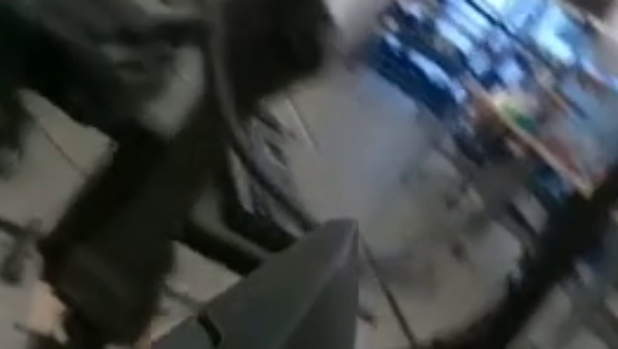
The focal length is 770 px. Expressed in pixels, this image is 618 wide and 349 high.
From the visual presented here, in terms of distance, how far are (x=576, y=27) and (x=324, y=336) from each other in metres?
5.152

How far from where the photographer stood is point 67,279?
702 mm

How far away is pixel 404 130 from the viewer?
206.13 inches

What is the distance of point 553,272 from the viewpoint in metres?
0.760

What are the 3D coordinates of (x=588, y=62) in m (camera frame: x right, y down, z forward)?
(1.846, -0.734, 4.809)

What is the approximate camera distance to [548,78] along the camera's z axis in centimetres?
491.1

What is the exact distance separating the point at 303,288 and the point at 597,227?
0.725 m

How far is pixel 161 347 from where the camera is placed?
2.83 inches

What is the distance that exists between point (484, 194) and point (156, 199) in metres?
4.627

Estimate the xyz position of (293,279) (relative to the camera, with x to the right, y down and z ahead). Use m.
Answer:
(-0.001, 0.011, 0.086)

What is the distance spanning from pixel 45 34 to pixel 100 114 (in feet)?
0.121

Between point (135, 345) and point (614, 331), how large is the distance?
412.8cm

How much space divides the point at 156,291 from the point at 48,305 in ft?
0.444

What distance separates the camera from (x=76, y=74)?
0.894 feet

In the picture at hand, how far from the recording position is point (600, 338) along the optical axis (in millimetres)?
4333

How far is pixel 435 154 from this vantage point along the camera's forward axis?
5.191 m

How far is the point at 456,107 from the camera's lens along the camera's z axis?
16.844 feet

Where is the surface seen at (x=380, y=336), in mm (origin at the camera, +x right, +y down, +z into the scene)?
(334, 717, 3477)
